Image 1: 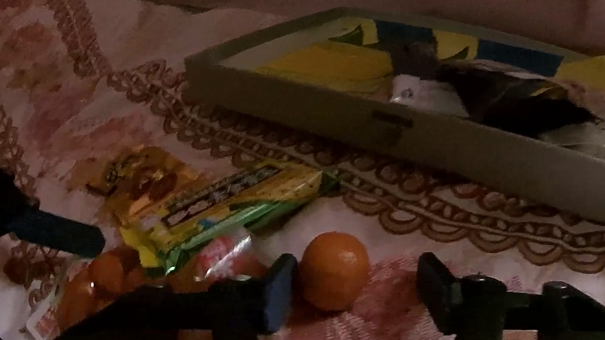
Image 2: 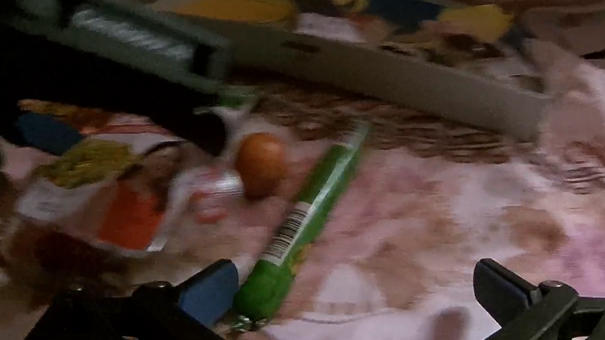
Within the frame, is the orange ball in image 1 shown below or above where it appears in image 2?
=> below
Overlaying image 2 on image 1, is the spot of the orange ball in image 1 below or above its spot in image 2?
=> below
